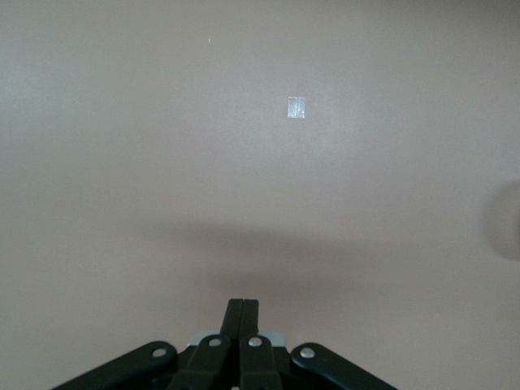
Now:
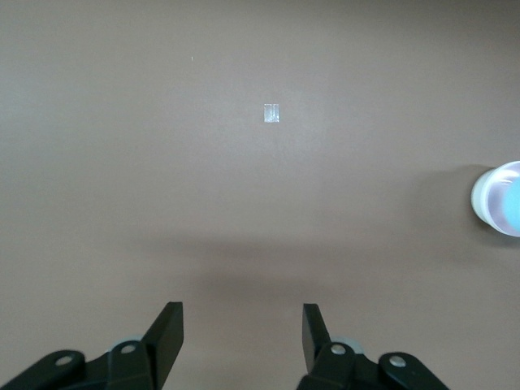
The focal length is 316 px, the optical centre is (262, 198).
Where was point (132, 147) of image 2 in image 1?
[137, 138]
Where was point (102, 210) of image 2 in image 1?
[102, 206]
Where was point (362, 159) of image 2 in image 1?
[398, 166]
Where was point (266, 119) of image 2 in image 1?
[290, 114]
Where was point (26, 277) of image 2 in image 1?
[18, 274]
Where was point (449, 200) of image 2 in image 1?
[499, 219]
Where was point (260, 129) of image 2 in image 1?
[282, 125]
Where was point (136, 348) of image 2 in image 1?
on the gripper
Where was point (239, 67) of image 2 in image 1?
[262, 52]
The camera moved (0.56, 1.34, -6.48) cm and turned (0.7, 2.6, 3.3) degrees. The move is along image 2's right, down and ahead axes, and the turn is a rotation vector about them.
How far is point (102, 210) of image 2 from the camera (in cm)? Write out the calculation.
Match in image 1: (102, 206)
Lens distortion: small
Corrected for the turn = (102, 206) rotated by (-0.7, -2.6, -3.3) degrees = (84, 220)
Parallax in x = 84 - 102 = -18 px
Pixels from centre = 84 - 262 = -178 px
Depth = (focal length * move right - pixels from centre * move ahead) / parallax = (316 * 0.56 - (-178) * (-6.48)) / (-18) = (176.96 - 1153.44) / (-18) = -976.48 / (-18) = 54.2 cm
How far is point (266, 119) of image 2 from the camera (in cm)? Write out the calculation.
Match in image 1: (290, 114)
Lens distortion: small
Corrected for the turn = (290, 114) rotated by (-0.7, -2.6, -3.3) degrees = (271, 117)
Parallax in x = 271 - 266 = 5 px, too small to triangulate
Depth ~ 52.8 cm
